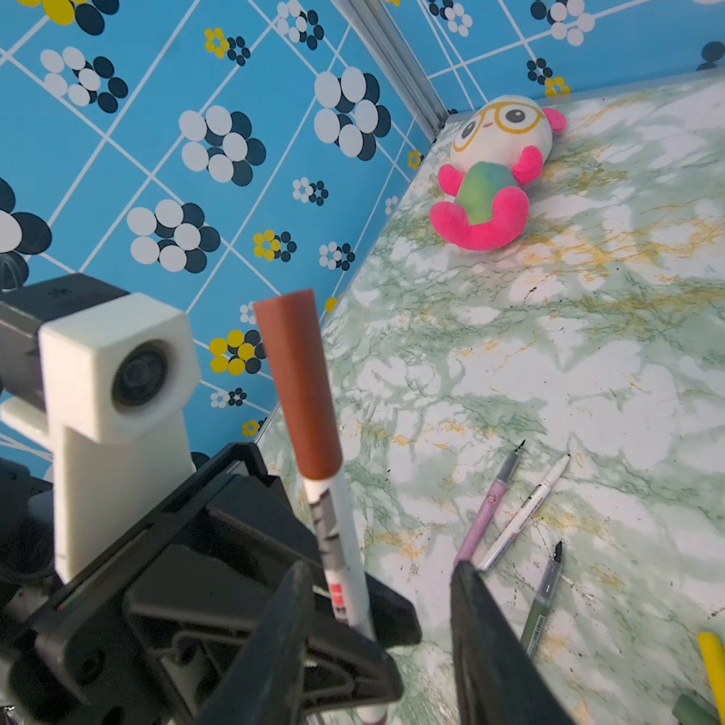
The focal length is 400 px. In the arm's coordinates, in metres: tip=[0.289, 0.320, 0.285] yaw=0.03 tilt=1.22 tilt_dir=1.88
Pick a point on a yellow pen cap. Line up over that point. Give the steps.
Yellow pen cap: pixel (718, 660)
Going straight down, the gripper lands at: (627, 646)
Offset right in the picture: about 0.047 m
Offset up in the picture: about -0.009 m
Picture right, in the arm's axes = (cos(yaw), sin(yaw)) = (cos(0.03), sin(0.03)) = (1.000, 0.030)
Picture up, in the arm's axes = (-sin(yaw), cos(yaw)) = (-0.030, 1.000)
Move = offset right * picture right + offset up * picture up = 0.047 * (1.000, 0.030) + (-0.009) * (-0.030, 1.000) = (0.047, -0.008) m
Goal = tip + move = (0.289, 0.320) + (0.047, -0.008) = (0.336, 0.312) m
Distance to move = sqrt(0.047^2 + (-0.008)^2) = 0.048 m
Lined up to begin with (within 0.02 m)? 0.048 >= 0.02, so no
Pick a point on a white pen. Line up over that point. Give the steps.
White pen: pixel (545, 487)
Going straight down, the gripper lands at: (627, 646)
Offset right in the picture: about -0.024 m
Offset up in the picture: about 0.104 m
Picture right, in the arm's axes = (cos(yaw), sin(yaw)) = (cos(0.03), sin(0.03)) = (1.000, 0.030)
Picture up, in the arm's axes = (-sin(yaw), cos(yaw)) = (-0.030, 1.000)
Move = offset right * picture right + offset up * picture up = -0.024 * (1.000, 0.030) + 0.104 * (-0.030, 1.000) = (-0.027, 0.103) m
Goal = tip + move = (0.289, 0.320) + (-0.027, 0.103) = (0.262, 0.423) m
Distance to move = sqrt((-0.027)^2 + 0.103^2) = 0.106 m
Lined up to begin with (within 0.02 m)? 0.106 >= 0.02, so no
